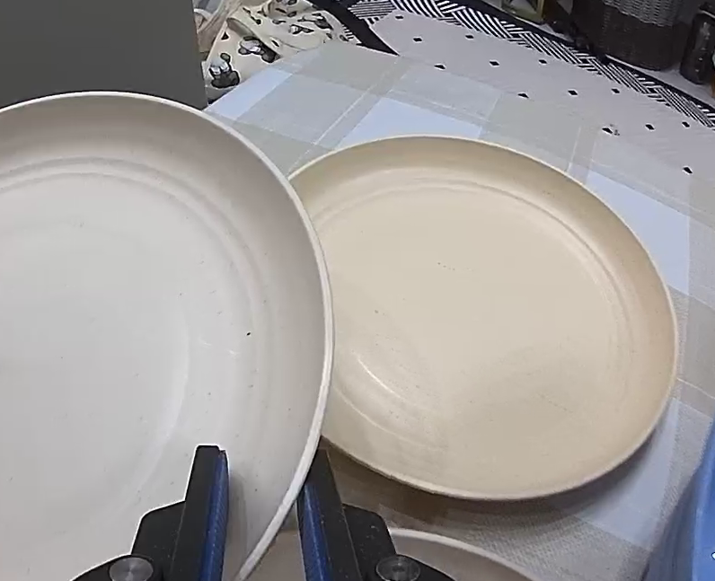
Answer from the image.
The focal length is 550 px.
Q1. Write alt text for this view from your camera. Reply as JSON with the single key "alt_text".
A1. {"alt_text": "A robot gripper at the edge of an off-white plate, with a cream plate beside it on a checked tablecloth."}

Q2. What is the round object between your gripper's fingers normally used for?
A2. It is normally used for serving or eating food.

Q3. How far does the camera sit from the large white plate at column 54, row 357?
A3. 15.8 centimetres

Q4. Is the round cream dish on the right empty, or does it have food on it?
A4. Empty

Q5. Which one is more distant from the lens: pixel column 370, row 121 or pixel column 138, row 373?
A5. pixel column 370, row 121

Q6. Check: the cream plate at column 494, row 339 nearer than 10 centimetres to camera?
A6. no

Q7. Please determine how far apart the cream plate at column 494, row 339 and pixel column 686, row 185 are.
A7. 23.5 centimetres

